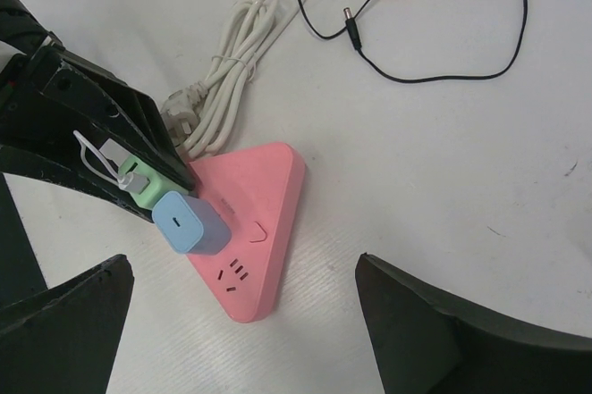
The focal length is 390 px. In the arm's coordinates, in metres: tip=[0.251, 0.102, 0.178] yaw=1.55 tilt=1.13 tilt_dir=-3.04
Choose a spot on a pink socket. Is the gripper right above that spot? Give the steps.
Pink socket: at (262, 205)
Where the gripper would land: (301, 287)
Error right in the image: about -0.021 m
Error up in the image: about 0.058 m
Image right, in the arm's axes = (cos(yaw), sin(yaw)) = (cos(1.55), sin(1.55)) = (0.021, 1.000)
Image up, in the arm's axes = (-sin(yaw), cos(yaw)) = (-1.000, 0.021)
Move = error right * image right + error up * image up = -0.021 * (0.021, 1.000) + 0.058 * (-1.000, 0.021) = (-0.058, -0.020) m
Goal = tip + move = (0.251, 0.102) + (-0.058, -0.020) = (0.193, 0.082) m
Distance to move = sqrt((-0.058)^2 + (-0.020)^2) = 0.061 m
Lined up (within 0.02 m)? 0.061 >= 0.02, so no
